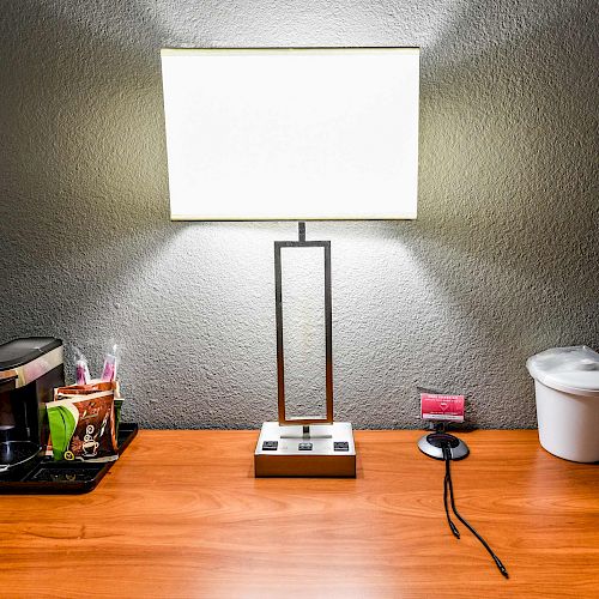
Q1. Before I do anything, I need to know how wide the coffee packet at x=83, y=423 is. Answer in a sentence.
A1. The width of the coffee packet at x=83, y=423 is 0.10m.

Q2. Is the breadth of the table lamp at x=295, y=174 smaller than 0.8m?
A2. Yes.

Q3. Width across the rectangular metal lamp frame at x=327, y=328, please. Answer in a sentence.
A3. The physical width of the rectangular metal lamp frame at x=327, y=328 comes out to 0.08m.

